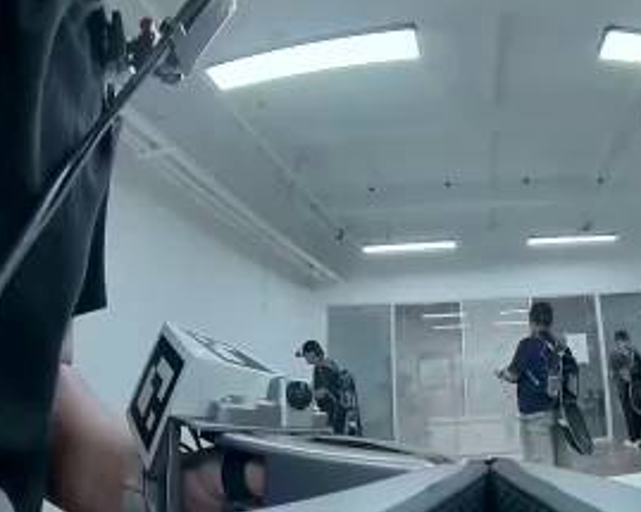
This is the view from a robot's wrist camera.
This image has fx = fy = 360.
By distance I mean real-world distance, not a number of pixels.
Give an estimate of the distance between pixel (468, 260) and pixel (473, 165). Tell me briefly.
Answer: The distance is about 5.8 feet.
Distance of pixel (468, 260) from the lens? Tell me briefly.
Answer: It's 17.2 feet away.
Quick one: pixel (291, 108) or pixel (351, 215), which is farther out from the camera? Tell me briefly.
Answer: Pixel (351, 215) is the more distant one.
